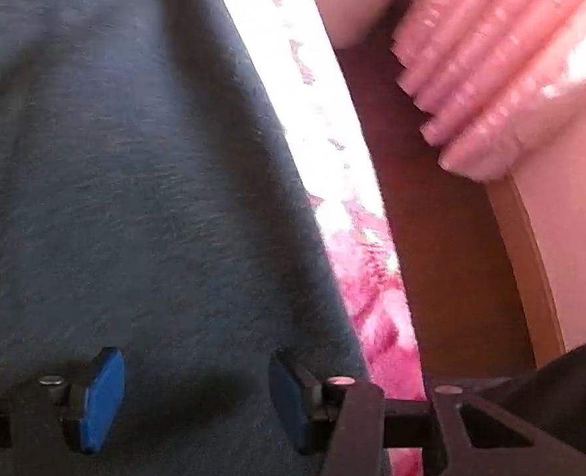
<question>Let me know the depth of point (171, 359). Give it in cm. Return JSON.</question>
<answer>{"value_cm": 15.1}</answer>
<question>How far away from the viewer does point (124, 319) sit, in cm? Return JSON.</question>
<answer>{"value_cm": 15.1}</answer>
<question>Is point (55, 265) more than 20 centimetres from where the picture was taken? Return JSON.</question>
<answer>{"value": false}</answer>
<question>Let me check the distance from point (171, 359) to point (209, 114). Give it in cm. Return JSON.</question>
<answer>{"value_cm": 10.0}</answer>
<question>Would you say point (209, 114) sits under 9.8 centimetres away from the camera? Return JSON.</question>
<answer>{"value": false}</answer>
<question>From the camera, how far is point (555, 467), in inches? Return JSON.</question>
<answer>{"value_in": 2.7}</answer>
